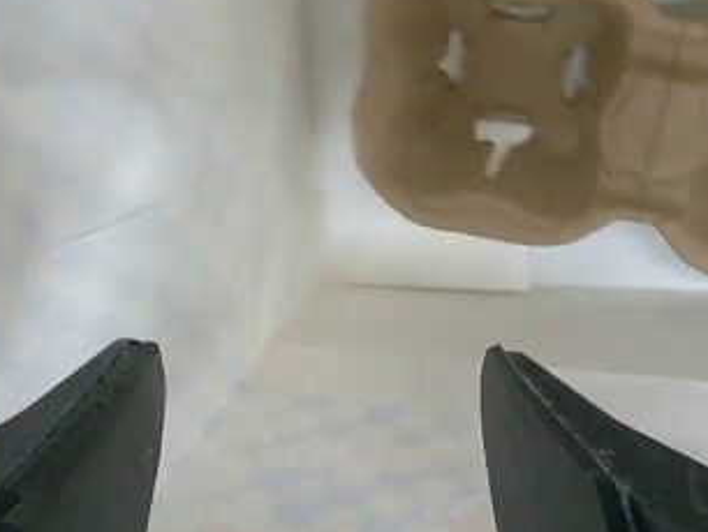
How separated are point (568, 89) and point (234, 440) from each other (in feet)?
0.600

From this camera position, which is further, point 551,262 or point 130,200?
point 551,262

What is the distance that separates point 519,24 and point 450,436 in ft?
0.522

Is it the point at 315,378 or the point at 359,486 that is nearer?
the point at 359,486

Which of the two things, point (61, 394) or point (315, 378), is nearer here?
point (61, 394)

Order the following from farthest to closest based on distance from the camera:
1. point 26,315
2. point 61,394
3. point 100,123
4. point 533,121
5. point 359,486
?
point 533,121 > point 359,486 > point 100,123 > point 26,315 > point 61,394

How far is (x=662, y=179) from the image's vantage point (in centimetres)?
30.9

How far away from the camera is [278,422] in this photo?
0.288 meters

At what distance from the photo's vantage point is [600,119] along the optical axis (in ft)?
1.015

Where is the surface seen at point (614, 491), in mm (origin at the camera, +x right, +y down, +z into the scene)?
(24, 21, 86)

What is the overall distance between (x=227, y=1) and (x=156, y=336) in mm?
112

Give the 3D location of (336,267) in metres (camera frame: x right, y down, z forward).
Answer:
(-0.008, 0.000, 0.409)

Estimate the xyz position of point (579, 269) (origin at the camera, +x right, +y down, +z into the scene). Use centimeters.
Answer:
(9.6, 0.1, 38.7)

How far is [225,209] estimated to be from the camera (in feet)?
0.975

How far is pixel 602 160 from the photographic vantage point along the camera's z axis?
0.314 meters

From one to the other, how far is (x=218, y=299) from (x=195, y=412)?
0.037m

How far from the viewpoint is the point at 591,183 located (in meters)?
0.321

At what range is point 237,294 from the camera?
0.308 m

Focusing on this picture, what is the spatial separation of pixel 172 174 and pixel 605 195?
0.151 meters

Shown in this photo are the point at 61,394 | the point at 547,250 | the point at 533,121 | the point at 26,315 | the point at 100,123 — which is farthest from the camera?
the point at 547,250

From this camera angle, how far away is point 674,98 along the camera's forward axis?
29.5 centimetres

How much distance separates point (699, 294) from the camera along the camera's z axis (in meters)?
0.376
